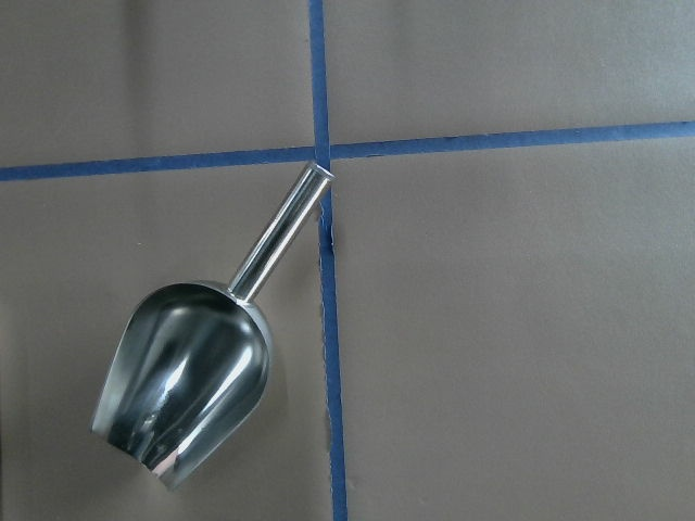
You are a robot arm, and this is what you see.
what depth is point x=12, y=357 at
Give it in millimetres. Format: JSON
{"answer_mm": 363}
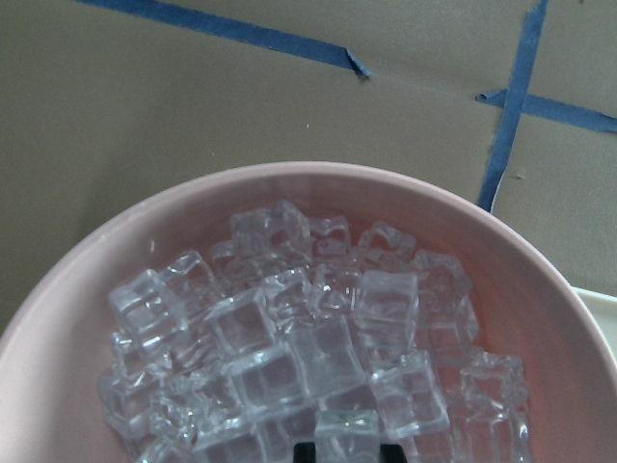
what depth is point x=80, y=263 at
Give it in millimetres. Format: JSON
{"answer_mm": 132}
